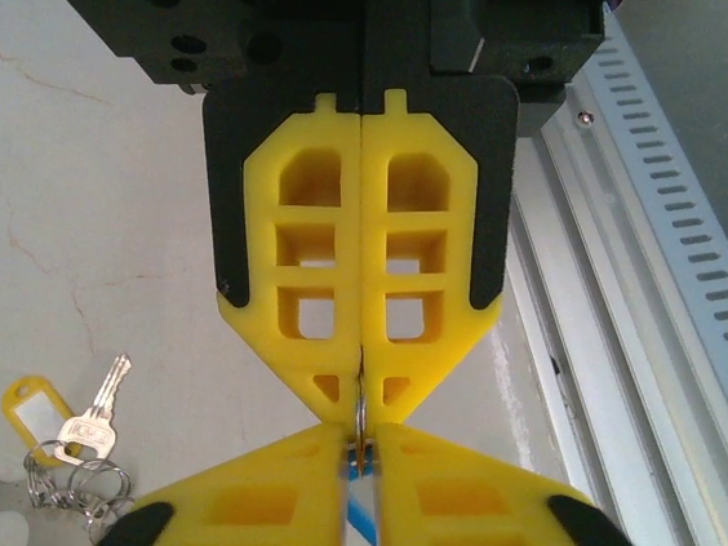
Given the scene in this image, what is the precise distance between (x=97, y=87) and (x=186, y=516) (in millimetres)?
328

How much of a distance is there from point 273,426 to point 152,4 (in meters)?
0.195

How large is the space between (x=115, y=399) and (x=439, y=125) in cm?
22.3

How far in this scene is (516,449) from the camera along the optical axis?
0.241m

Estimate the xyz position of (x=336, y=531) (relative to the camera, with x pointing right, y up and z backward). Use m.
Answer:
(-0.004, -0.032, -0.064)

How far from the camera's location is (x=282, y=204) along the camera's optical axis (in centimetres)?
9.0

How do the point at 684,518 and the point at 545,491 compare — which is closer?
the point at 545,491

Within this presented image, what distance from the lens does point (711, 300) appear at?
271 millimetres

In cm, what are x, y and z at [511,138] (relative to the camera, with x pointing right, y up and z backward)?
(2.5, 2.3, -8.6)

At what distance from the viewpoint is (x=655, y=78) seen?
0.329m

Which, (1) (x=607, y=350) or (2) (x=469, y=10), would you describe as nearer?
(2) (x=469, y=10)

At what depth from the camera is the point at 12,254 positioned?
269 mm

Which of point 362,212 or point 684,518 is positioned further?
point 684,518

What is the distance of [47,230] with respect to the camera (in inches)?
10.84

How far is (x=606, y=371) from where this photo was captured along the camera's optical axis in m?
0.257

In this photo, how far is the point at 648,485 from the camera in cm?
23.7

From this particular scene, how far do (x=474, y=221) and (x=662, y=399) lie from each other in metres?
0.218

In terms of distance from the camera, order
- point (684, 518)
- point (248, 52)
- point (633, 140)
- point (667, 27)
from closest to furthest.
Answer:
point (248, 52) → point (684, 518) → point (633, 140) → point (667, 27)

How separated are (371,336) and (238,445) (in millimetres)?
170

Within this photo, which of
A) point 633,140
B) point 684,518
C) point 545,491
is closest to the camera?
point 545,491

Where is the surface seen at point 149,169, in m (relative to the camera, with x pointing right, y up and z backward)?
(-0.126, 0.060, -0.292)

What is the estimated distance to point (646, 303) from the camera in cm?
27.0

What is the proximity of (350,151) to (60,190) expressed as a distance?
26.6cm
